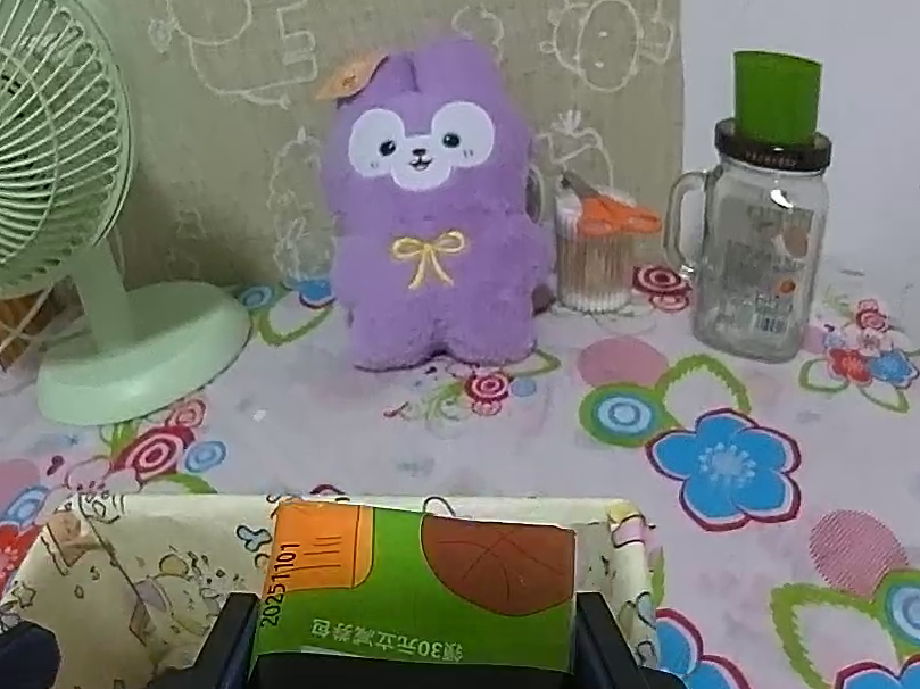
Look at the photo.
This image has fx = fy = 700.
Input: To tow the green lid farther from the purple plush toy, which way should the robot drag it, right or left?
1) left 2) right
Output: 2) right
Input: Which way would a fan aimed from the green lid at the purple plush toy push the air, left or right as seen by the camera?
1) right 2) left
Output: 2) left
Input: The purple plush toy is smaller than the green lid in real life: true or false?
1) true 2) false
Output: 2) false
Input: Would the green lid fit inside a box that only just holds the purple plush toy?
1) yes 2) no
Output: 1) yes
